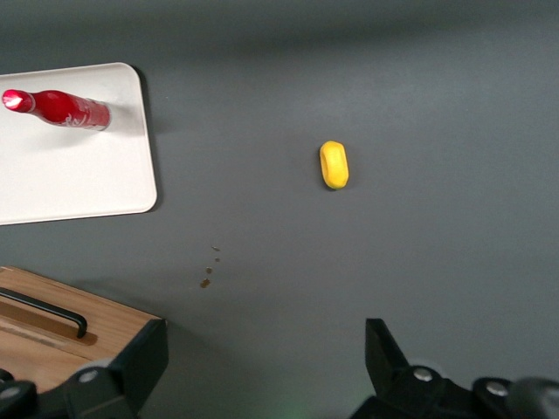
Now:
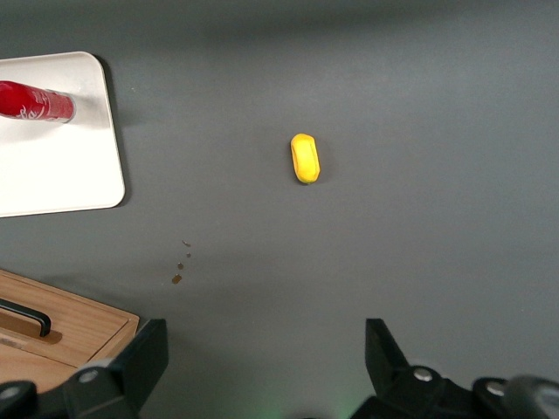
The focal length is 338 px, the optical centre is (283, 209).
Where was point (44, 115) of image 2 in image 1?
[85, 123]
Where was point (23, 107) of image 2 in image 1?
[68, 115]
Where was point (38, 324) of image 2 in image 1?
[76, 326]
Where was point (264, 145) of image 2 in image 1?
[293, 152]
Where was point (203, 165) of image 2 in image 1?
[233, 171]
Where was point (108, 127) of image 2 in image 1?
[143, 134]
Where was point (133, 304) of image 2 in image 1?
[161, 308]
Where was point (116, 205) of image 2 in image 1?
[148, 210]
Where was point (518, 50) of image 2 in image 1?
[539, 61]
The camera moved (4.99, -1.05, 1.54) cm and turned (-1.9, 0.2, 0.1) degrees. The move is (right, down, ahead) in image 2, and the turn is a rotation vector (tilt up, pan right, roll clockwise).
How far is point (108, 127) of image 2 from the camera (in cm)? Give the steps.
Match in image 1: (143, 134)
Lens distortion: small
With the camera's turn undone = (143, 134) rotated by (1.9, -0.2, -0.1) degrees = (140, 122)
Shift in x = 140 − 108 = 32 px
Pixels from centre = 140 − 283 = -143 px
Depth = (focal length × move right − pixels from centre × move ahead) ÷ shift = (338 × 4.99 − (-143) × 1.54) ÷ 32 = (1686.62 − (-220.22)) ÷ 32 = 1906.84 ÷ 32 = 59.6 cm
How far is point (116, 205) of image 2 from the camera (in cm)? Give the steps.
Match in image 1: (148, 210)
Lens distortion: small
With the camera's turn undone = (148, 210) rotated by (1.9, -0.2, -0.1) degrees = (147, 199)
Shift in x = 147 − 116 = 31 px
Pixels from centre = 147 − 283 = -136 px
Depth = (focal length × move right − pixels from centre × move ahead) ÷ shift = (338 × 4.99 − (-136) × 1.54) ÷ 31 = (1686.62 − (-209.44)) ÷ 31 = 1896.06 ÷ 31 = 61.2 cm
